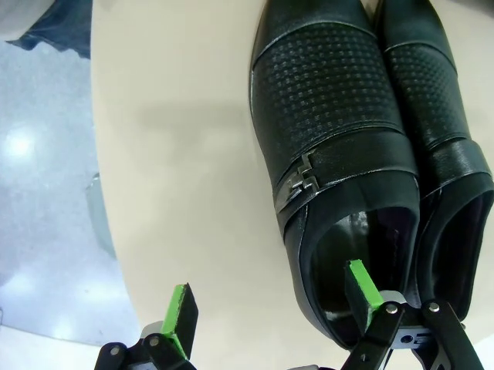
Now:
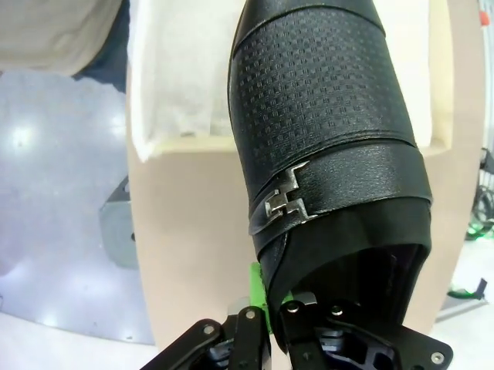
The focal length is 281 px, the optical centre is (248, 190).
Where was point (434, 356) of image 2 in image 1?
on the gripper
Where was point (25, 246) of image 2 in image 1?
[19, 250]
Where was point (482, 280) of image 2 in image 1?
out of view
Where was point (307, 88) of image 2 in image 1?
moved
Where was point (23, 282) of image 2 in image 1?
[21, 291]
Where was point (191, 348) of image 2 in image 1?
on the gripper
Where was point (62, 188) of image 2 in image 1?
[53, 179]
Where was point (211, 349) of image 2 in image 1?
on the gripper
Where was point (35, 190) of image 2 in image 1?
[24, 185]
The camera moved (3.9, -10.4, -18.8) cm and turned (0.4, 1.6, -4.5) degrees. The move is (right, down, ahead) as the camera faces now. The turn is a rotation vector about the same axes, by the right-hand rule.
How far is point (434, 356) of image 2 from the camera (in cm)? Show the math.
Match in image 1: it moves with the camera, so can't triangulate
Depth by eye: about 6.4 cm
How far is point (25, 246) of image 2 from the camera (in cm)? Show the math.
Match in image 1: (19, 250)
Lens distortion: too large to triangulate
Depth by eye: about 132.9 cm
